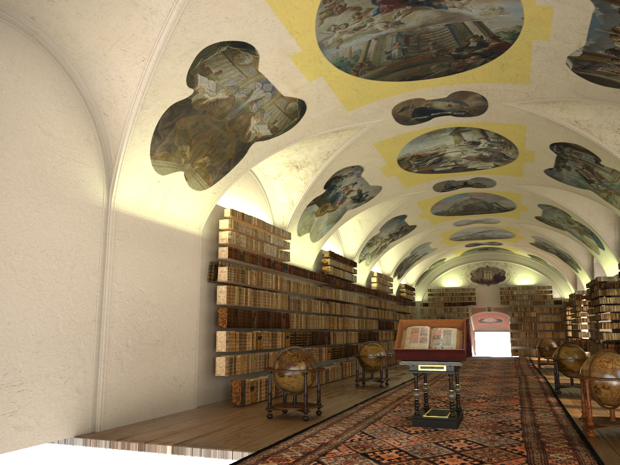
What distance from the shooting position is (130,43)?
29.3 ft

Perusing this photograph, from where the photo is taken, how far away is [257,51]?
10.1 m

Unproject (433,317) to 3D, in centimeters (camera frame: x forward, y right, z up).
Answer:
(3926, 906, -544)

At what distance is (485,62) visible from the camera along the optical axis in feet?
37.5

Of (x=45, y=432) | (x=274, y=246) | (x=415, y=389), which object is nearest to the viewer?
(x=45, y=432)

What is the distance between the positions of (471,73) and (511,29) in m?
2.02

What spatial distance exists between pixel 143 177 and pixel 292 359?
15.5 ft

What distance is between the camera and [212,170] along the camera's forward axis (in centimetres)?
1243

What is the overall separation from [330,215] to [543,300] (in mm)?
24615

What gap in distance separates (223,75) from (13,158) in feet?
13.3

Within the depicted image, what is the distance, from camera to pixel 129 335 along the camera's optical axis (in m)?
10.4

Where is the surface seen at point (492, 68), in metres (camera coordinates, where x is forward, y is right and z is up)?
(11.63, 3.96, 3.79)

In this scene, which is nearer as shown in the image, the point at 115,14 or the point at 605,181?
the point at 115,14

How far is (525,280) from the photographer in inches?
1505

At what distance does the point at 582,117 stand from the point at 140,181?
34.4 feet

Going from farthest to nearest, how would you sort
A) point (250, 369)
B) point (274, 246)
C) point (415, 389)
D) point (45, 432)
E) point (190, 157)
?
point (274, 246) → point (250, 369) → point (190, 157) → point (415, 389) → point (45, 432)

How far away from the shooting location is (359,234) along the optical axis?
78.8ft

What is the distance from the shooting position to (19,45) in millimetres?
8470

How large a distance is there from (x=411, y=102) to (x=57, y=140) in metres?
8.37

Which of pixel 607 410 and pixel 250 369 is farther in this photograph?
pixel 250 369

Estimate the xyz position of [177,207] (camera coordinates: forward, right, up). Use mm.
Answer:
(11999, -2957, 788)

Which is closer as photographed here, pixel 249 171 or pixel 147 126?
pixel 147 126

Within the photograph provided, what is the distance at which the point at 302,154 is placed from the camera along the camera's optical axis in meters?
15.5
